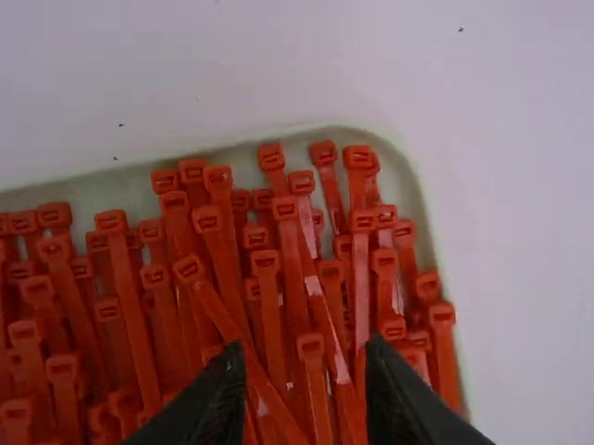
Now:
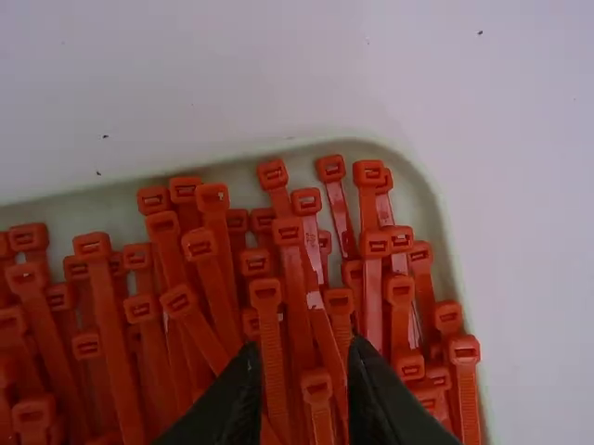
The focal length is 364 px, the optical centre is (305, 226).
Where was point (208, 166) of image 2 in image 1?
[213, 151]
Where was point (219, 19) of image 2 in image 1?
[222, 17]
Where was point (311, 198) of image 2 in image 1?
[306, 180]
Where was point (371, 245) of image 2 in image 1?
[358, 220]
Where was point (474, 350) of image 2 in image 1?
[451, 315]
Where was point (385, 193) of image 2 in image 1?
[373, 175]
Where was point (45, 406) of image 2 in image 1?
[73, 361]
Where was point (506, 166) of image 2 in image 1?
[484, 152]
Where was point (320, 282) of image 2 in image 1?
[314, 254]
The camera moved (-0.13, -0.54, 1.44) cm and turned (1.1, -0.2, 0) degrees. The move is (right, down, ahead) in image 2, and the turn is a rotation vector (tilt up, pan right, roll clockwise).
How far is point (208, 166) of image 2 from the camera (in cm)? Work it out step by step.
In image 1: (213, 151)
Lens distortion: small
Without the rotation = (213, 151) rotated by (-1.1, 0.2, 0) degrees = (215, 158)
Parallax in y = 158 - 166 = -8 px, too small to triangulate
Depth ≈ 11.8 cm
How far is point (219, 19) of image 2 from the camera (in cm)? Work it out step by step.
In image 1: (222, 17)
Lens distortion: small
Without the rotation = (222, 17) rotated by (-1.1, 0.2, 0) degrees = (224, 26)
Parallax in y = 26 - 19 = 7 px, too small to triangulate
Depth ≈ 13.1 cm
